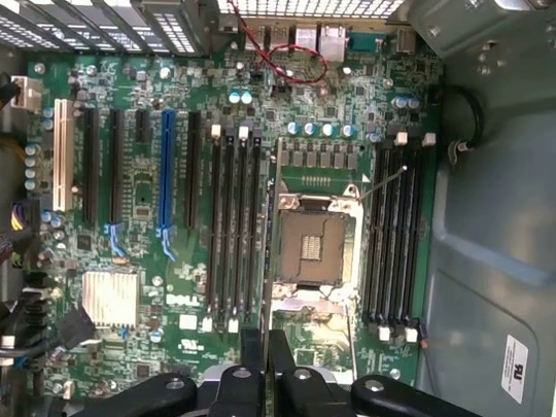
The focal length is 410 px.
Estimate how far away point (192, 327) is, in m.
0.33
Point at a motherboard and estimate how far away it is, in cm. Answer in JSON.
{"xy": [218, 199], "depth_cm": 31.7}
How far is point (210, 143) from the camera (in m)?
0.32
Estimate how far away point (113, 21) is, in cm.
24.0
